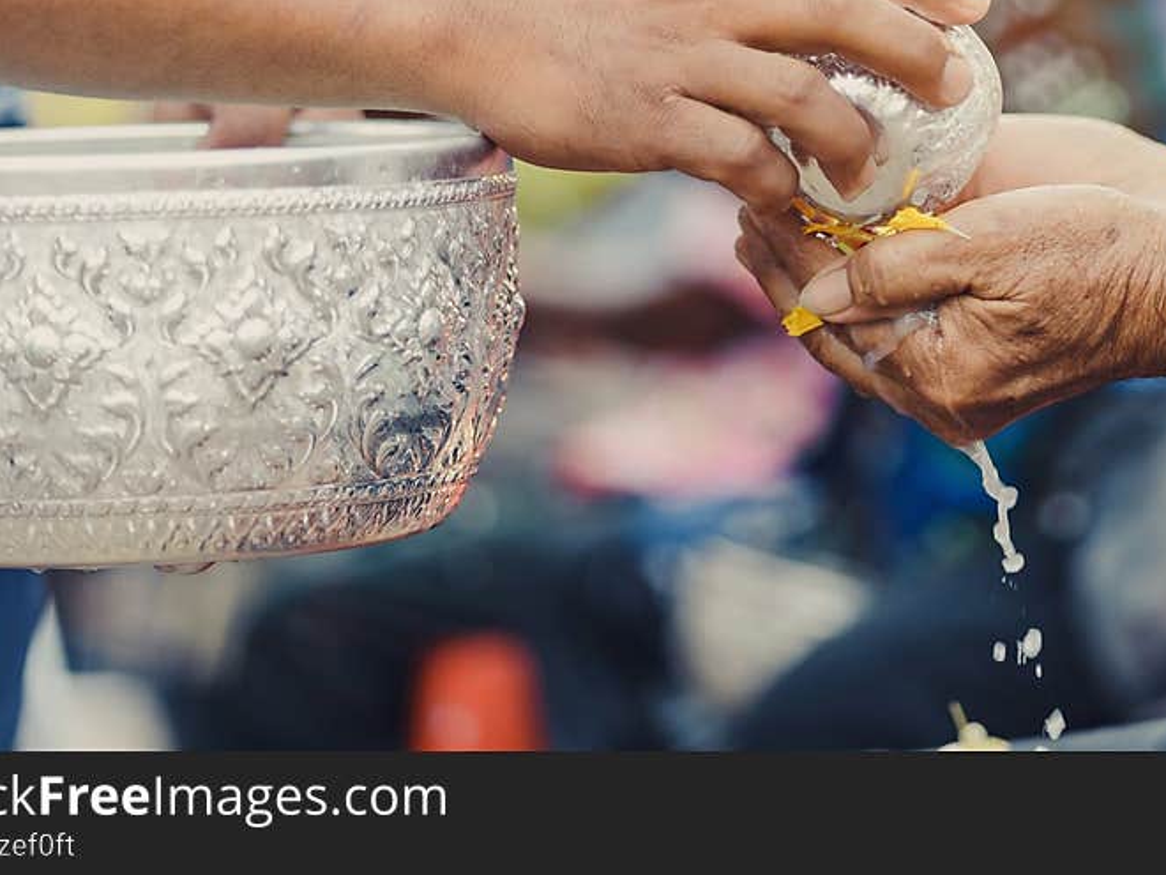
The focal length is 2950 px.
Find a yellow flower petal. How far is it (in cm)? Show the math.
Location: (917, 223)
Edge pixels: (884, 223), (969, 235)
Span in the image = √((969 - 884)² + (235 - 223)²) = 86 px
Physical span ≈ 2.7 cm
Depth = focal length · physical span / span in the image = 2950 · 2.7 / 86 = 92.6 cm
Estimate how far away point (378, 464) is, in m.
0.872
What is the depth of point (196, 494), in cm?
85.3
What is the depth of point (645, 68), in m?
0.854
